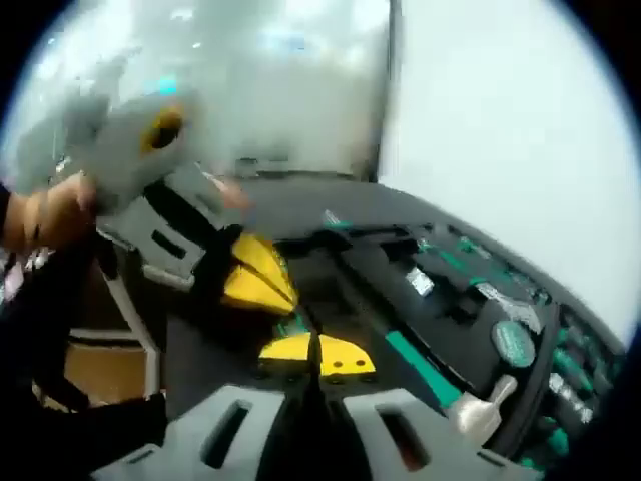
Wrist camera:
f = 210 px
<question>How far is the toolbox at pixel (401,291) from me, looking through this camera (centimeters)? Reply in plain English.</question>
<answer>Along the camera's viewing axis, the toolbox at pixel (401,291) is 16.7 centimeters out.</answer>
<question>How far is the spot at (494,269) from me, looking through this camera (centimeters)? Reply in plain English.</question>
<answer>Along the camera's viewing axis, the spot at (494,269) is 21.2 centimeters out.</answer>
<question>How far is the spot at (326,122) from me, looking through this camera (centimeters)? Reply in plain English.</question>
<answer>Along the camera's viewing axis, the spot at (326,122) is 70.4 centimeters out.</answer>
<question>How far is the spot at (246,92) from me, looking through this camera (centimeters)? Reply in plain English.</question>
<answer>Along the camera's viewing axis, the spot at (246,92) is 54.5 centimeters out.</answer>
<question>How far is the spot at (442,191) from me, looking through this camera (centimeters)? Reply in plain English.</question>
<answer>Along the camera's viewing axis, the spot at (442,191) is 59.3 centimeters out.</answer>
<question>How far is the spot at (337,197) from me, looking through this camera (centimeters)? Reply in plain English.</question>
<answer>Along the camera's viewing axis, the spot at (337,197) is 53.9 centimeters out.</answer>
